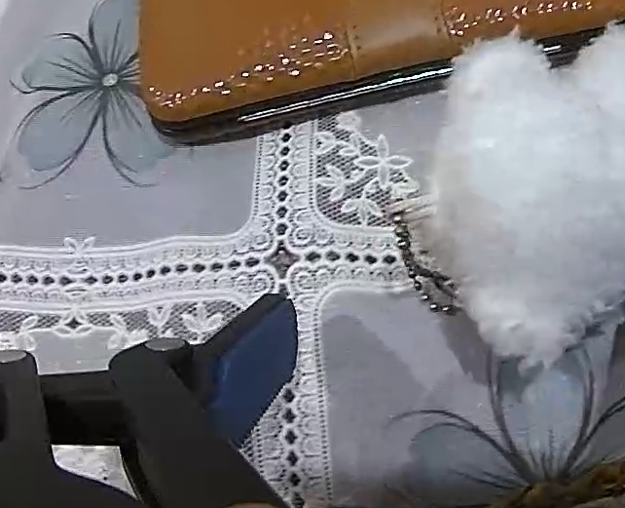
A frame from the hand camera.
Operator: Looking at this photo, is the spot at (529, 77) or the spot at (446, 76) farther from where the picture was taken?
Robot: the spot at (446, 76)
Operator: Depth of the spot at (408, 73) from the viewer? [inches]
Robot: 7.9 inches
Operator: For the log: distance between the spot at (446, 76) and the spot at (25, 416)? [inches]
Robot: 6.1 inches
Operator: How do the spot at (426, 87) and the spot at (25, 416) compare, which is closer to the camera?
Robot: the spot at (25, 416)
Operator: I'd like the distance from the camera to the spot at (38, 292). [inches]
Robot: 8.0 inches
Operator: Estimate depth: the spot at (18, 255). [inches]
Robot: 8.2 inches
